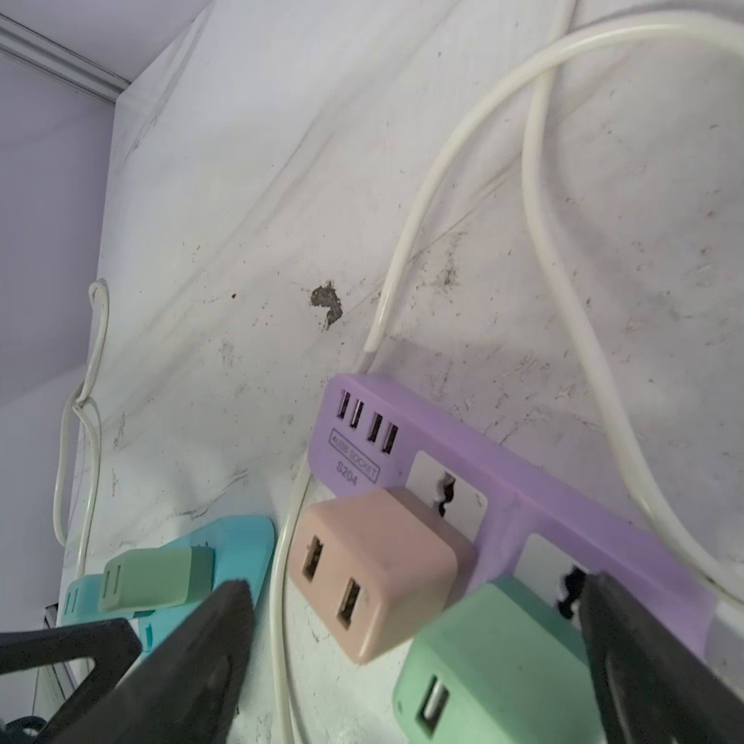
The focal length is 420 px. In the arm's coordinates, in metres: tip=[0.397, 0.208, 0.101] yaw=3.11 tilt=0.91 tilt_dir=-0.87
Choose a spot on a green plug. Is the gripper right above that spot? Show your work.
Green plug: at (494, 658)
Where the gripper would land: (515, 549)
Offset right in the image ≈ 0.010 m, after correcting for the viewing angle (in raw pixels, the point is left of the landing spot)
Offset up in the image ≈ -0.015 m
Image right, in the arm's axes = (cos(yaw), sin(yaw)) = (cos(3.11), sin(3.11)) = (-1.000, 0.032)
Image up, in the arm's axes = (-sin(yaw), cos(yaw)) = (-0.032, -1.000)
Move = offset right · image right + offset up · image up = 0.010 · (-1.000, 0.032) + (-0.015) · (-0.032, -1.000) = (-0.010, 0.015) m
New position = tip + move = (0.397, 0.208) + (-0.010, 0.015) = (0.387, 0.223) m
Distance to move = √((-0.010)² + 0.015²) = 0.018 m
Lined up (within 0.02 m)? 0.018 < 0.02, so yes
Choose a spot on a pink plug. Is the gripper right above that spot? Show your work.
Pink plug: at (371, 574)
Where the gripper would land: (515, 549)
Offset right in the image ≈ -0.019 m
Offset up in the image ≈ 0.000 m
Image right, in the arm's axes = (cos(yaw), sin(yaw)) = (cos(3.11), sin(3.11)) = (-1.000, 0.032)
Image up, in the arm's axes = (-sin(yaw), cos(yaw)) = (-0.032, -1.000)
Move = offset right · image right + offset up · image up = -0.019 · (-1.000, 0.032) + 0.000 · (-0.032, -1.000) = (0.019, -0.001) m
New position = tip + move = (0.397, 0.208) + (0.019, -0.001) = (0.416, 0.207) m
Distance to move = √(0.019² + (-0.001)²) = 0.019 m
Lined up (within 0.02 m)? 0.019 < 0.02, so yes
